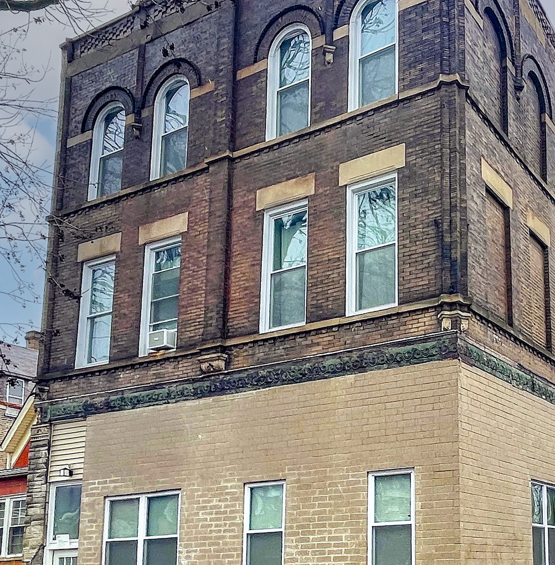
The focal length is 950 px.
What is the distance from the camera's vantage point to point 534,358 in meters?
15.7

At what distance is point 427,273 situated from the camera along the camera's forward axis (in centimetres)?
1339

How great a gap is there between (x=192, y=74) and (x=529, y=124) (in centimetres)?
639

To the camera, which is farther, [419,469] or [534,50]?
[534,50]

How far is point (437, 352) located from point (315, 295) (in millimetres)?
2572

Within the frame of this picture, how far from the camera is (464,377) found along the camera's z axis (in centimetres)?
1271

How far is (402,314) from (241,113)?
5.47 metres

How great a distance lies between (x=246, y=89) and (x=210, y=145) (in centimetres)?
119

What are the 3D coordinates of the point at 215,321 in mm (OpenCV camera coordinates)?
(-1009, 638, 15790)

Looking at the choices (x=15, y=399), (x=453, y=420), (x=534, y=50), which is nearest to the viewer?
(x=453, y=420)

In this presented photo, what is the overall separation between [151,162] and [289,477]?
7.27 meters

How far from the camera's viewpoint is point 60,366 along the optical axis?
61.1ft

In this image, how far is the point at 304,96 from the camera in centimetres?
1624

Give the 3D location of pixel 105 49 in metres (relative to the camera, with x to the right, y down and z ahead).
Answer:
(-3.57, -4.86, 20.16)

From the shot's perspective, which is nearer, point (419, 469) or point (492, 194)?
point (419, 469)

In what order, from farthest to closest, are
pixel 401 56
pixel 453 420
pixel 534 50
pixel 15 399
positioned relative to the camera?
pixel 15 399 → pixel 534 50 → pixel 401 56 → pixel 453 420

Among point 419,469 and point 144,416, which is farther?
point 144,416

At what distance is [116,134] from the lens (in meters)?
19.7

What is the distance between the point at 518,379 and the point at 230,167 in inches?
239

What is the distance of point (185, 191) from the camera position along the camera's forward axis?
1740 cm

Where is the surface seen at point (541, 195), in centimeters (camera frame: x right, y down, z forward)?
(494, -163, 1760)

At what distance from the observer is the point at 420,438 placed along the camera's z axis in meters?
12.7

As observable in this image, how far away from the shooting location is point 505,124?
16.1 metres
